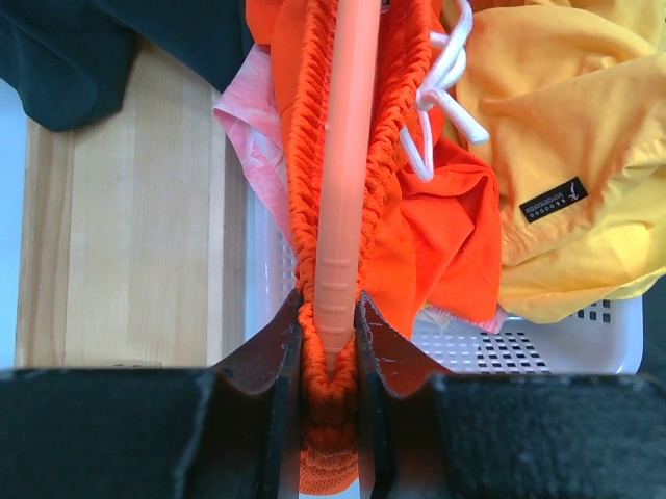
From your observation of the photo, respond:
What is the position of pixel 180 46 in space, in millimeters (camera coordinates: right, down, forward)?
(-145, -192, 374)

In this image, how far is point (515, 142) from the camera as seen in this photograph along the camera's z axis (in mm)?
279

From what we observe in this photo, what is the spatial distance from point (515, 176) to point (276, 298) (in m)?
0.196

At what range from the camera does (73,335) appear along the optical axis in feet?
1.519

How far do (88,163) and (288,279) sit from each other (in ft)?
1.029

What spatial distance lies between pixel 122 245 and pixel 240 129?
23.5cm

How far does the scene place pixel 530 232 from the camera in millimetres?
274

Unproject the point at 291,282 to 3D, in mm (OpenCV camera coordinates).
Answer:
(-37, 25, 340)

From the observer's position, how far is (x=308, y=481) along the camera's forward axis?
0.109 metres

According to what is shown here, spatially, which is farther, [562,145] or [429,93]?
[562,145]

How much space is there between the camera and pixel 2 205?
0.503 meters

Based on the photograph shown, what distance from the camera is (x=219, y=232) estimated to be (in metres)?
0.384

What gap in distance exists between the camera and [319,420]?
10.3 cm

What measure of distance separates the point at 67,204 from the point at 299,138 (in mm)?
450

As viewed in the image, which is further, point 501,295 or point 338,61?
point 501,295

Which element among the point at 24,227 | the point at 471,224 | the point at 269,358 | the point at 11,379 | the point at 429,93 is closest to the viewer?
the point at 11,379

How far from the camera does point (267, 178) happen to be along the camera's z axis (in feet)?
1.034

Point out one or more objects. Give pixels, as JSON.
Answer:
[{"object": "shorts", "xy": [312, 208]}, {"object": "hanger bar", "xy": [347, 156]}]
